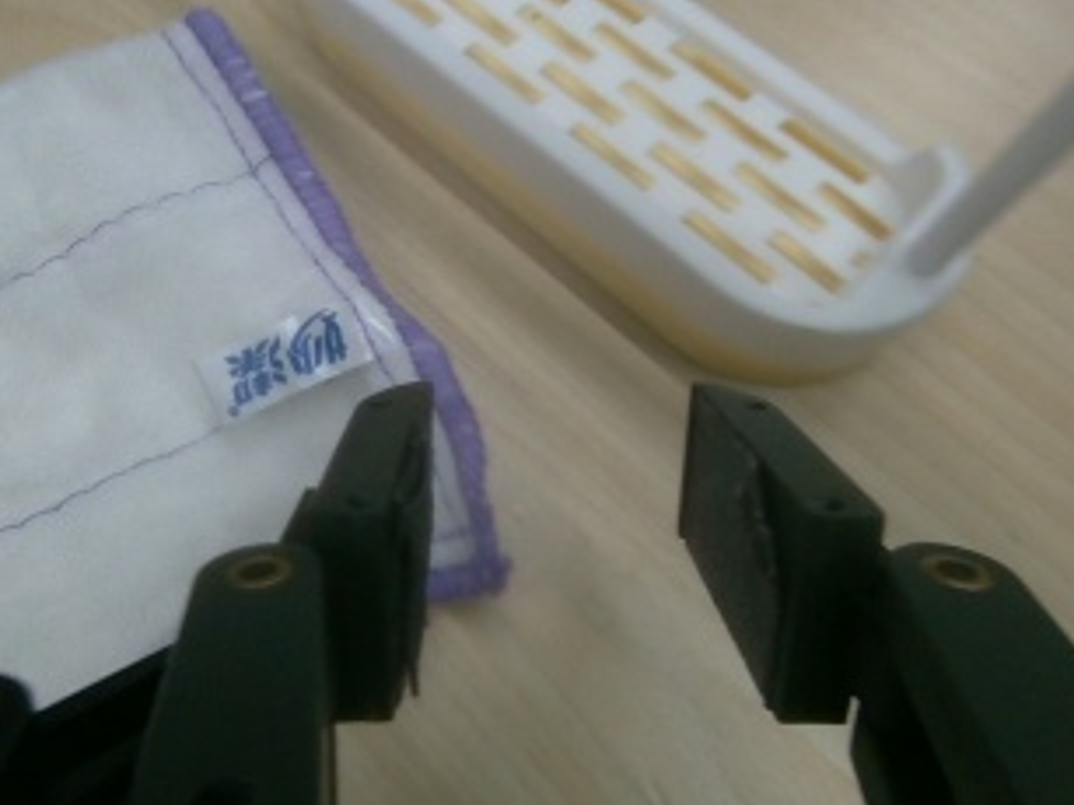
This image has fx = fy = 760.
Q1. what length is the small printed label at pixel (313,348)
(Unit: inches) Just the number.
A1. 1.1

